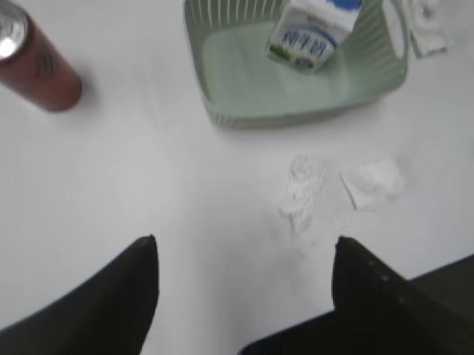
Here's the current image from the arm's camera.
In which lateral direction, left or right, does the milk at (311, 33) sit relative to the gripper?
Right.
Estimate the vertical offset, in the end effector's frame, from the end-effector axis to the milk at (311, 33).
0.070 metres up.
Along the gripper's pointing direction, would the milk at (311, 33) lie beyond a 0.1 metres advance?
Yep.
